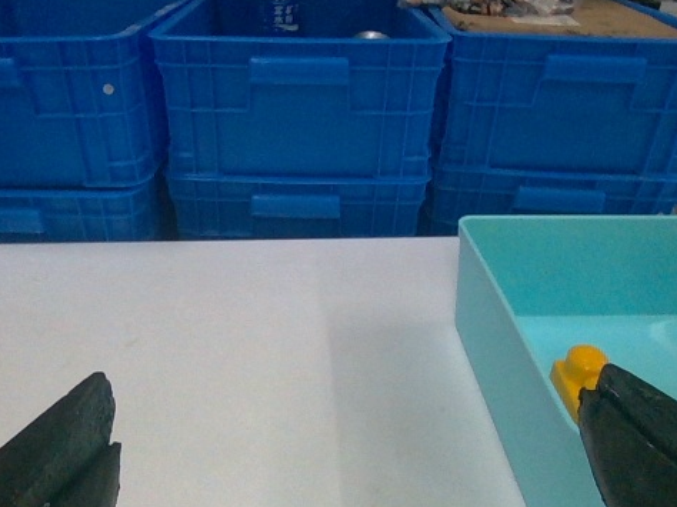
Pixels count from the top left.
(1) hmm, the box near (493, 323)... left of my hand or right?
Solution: Right
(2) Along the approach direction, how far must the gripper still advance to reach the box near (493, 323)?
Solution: 238mm
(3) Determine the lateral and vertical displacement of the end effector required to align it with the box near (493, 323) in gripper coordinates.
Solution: Right 121mm, down 175mm
